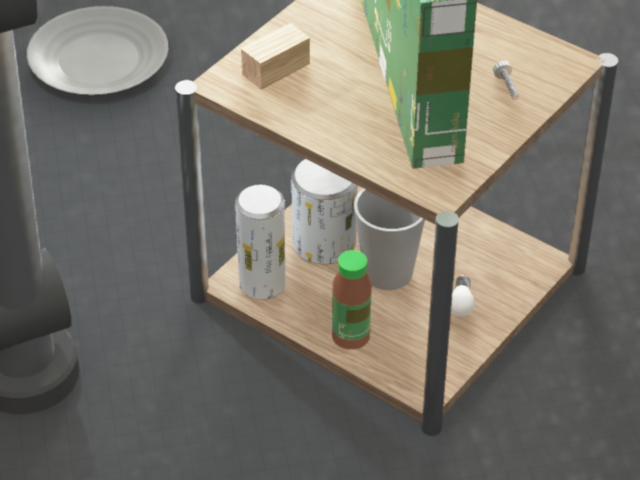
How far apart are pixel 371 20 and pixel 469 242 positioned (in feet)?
1.101

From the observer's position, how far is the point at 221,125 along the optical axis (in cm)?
221.1

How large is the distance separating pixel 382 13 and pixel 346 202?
271 millimetres

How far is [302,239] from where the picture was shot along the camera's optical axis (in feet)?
6.542

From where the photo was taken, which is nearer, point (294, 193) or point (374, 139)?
point (374, 139)

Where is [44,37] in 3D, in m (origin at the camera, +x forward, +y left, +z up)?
(2.312, 0.363, 0.267)

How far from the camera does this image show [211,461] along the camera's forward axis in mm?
1831

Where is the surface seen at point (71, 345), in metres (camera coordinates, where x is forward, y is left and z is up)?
(1.899, 0.269, -0.114)

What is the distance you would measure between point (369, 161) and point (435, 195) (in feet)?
0.257

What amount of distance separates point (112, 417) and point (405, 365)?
321 millimetres

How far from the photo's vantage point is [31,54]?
2281 mm

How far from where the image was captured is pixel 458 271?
6.585 feet

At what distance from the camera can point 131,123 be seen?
2.213 meters

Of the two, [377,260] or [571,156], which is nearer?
[377,260]

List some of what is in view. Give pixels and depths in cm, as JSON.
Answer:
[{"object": "block", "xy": [275, 56], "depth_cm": 176.5}, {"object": "can", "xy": [322, 214], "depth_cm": 195.3}]

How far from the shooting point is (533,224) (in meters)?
2.085

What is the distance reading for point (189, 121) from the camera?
180.0 cm

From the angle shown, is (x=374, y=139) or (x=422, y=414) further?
(x=422, y=414)
